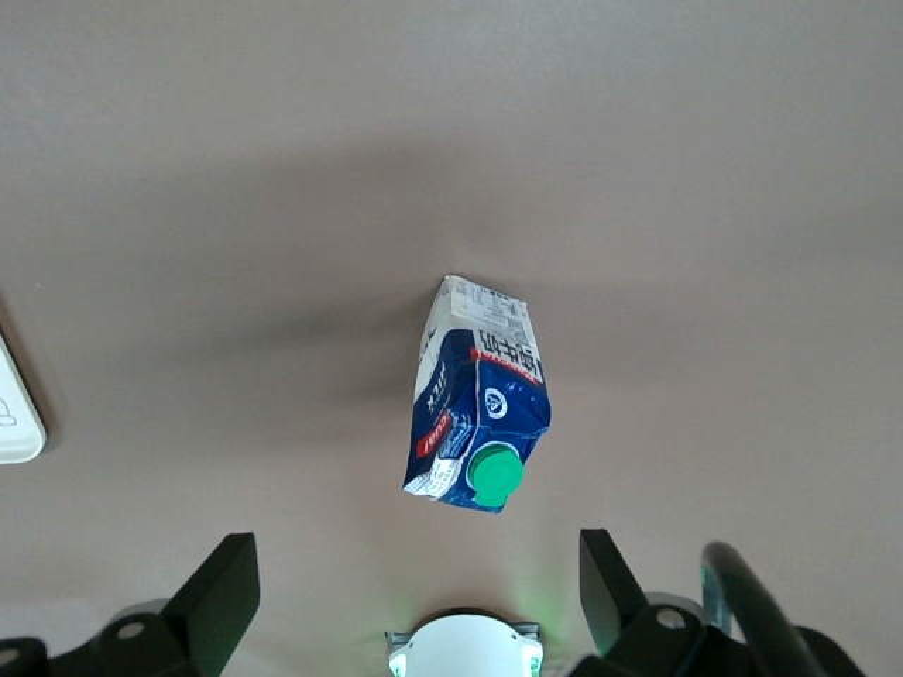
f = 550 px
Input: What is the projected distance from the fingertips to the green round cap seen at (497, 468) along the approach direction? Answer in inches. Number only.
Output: 5.6
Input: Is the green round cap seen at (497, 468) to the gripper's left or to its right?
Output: right
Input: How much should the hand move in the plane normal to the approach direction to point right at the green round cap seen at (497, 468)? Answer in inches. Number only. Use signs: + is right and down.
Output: [1.4, 1.2]
